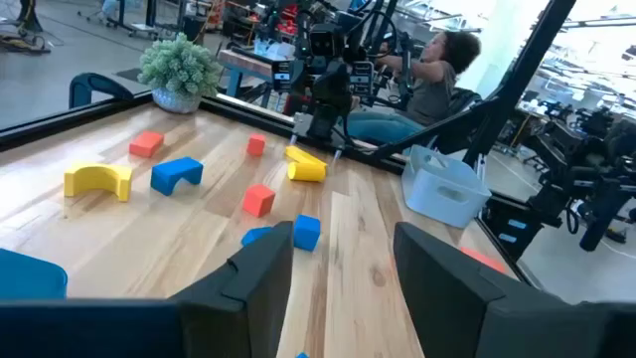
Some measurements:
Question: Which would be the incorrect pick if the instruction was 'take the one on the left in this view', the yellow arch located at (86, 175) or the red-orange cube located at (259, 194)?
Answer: the red-orange cube

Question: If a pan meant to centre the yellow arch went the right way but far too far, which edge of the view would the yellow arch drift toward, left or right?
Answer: right

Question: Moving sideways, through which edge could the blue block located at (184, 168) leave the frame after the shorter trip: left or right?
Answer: left

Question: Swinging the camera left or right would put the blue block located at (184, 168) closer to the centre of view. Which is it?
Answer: left

